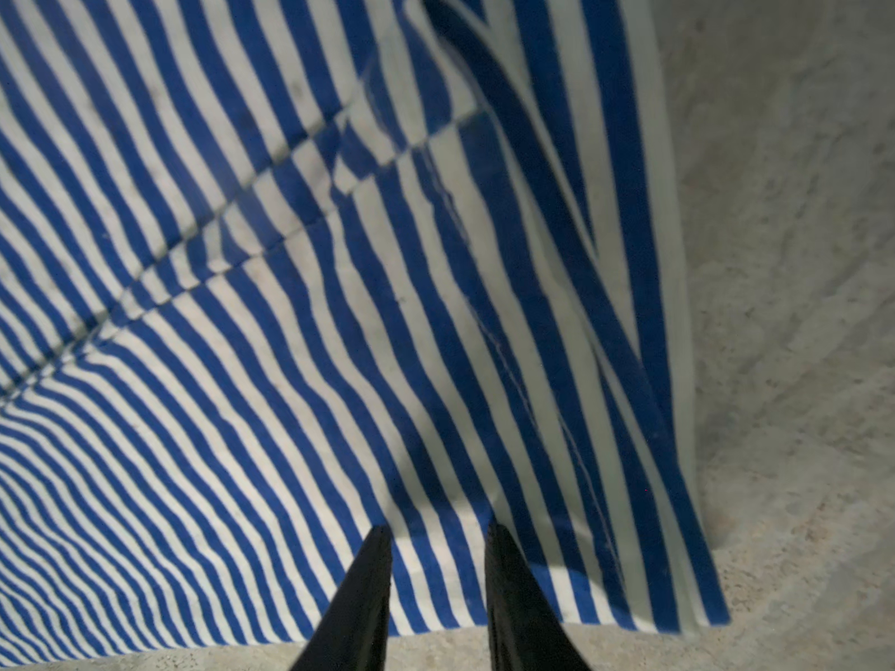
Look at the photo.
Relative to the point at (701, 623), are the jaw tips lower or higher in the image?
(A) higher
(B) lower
(A) higher
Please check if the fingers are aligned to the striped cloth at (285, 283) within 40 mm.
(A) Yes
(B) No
(B) No
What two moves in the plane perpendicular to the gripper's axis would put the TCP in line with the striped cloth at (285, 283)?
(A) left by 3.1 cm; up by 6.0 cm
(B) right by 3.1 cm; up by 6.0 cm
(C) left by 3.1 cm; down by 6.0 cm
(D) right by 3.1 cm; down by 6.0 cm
(A) left by 3.1 cm; up by 6.0 cm
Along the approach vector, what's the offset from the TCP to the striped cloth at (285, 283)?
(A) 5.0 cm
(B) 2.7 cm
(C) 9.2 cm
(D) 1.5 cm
(D) 1.5 cm
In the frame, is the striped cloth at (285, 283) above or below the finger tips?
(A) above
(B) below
(A) above
